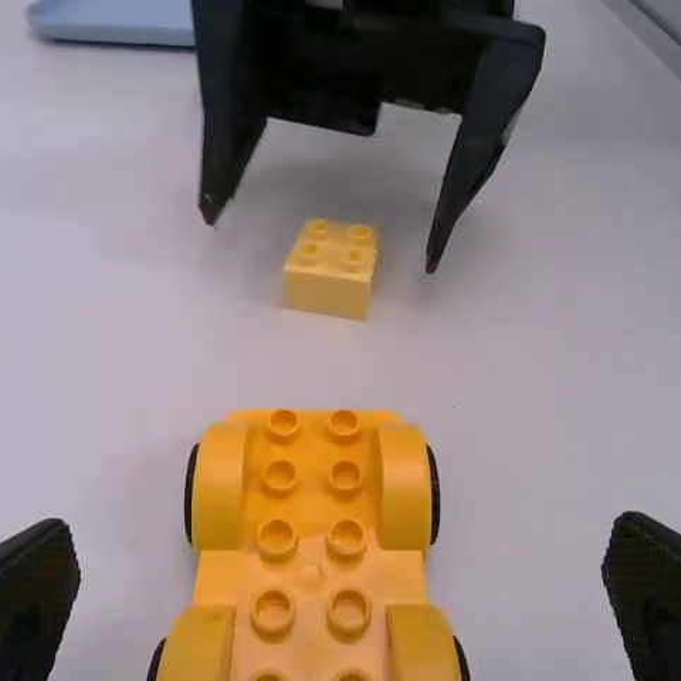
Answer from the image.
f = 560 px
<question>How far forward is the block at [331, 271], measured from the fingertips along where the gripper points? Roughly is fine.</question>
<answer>12 centimetres</answer>
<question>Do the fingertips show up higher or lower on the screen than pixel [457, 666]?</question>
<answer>higher</answer>
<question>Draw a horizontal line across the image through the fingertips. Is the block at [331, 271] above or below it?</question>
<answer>above</answer>
